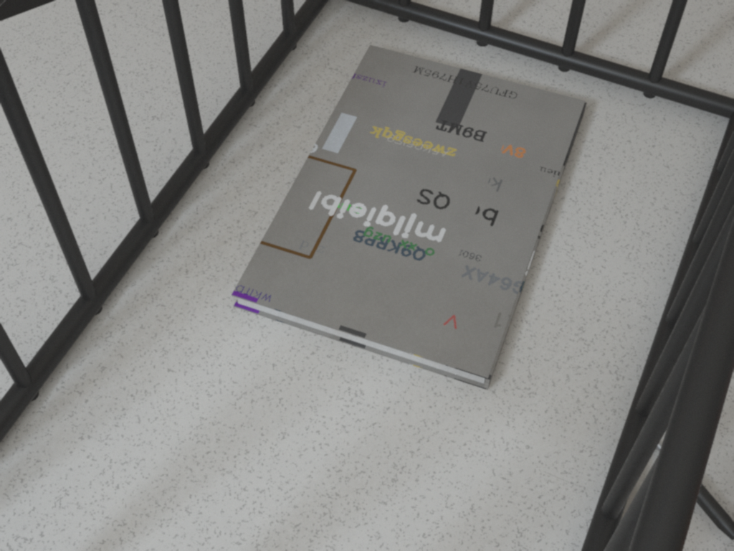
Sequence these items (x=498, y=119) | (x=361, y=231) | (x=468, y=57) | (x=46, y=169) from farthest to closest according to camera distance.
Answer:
(x=468, y=57), (x=498, y=119), (x=361, y=231), (x=46, y=169)

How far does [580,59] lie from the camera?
54.6 centimetres

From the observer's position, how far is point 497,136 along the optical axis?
0.51 metres

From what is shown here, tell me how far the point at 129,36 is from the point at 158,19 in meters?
0.02

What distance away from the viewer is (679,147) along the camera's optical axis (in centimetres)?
52.4

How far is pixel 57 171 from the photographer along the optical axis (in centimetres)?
51.3

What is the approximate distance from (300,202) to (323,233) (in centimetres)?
2.3

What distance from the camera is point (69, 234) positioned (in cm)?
41.4

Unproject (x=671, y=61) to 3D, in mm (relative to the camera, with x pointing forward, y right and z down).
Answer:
(563, 175, -123)

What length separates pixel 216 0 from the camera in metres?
0.59

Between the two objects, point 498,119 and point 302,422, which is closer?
point 302,422

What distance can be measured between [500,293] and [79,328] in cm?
19.4

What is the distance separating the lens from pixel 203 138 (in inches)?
19.61

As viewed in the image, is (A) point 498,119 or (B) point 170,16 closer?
(B) point 170,16

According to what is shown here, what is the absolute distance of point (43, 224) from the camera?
0.49 m

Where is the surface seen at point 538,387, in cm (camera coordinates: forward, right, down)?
(44.0, 7.7, 5.0)

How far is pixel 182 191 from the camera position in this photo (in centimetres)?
49.4

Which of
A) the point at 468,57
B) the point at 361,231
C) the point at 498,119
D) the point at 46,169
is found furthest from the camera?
the point at 468,57

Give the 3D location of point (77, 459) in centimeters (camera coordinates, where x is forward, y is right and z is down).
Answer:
(41.9, -12.4, 7.9)

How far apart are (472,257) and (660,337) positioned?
0.308 ft

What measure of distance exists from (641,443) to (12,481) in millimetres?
257

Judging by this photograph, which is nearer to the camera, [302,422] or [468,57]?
[302,422]

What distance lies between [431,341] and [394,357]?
0.02m
